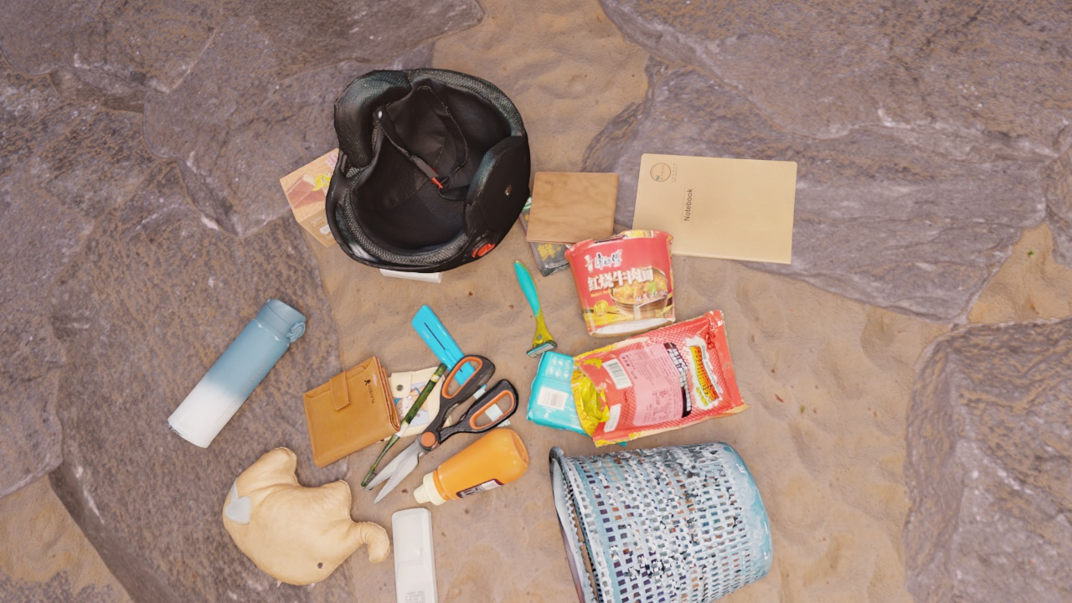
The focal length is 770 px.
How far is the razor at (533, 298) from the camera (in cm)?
101.8
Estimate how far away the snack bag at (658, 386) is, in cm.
90.9
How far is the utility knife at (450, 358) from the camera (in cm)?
101.5
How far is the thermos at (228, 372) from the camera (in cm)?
104.4
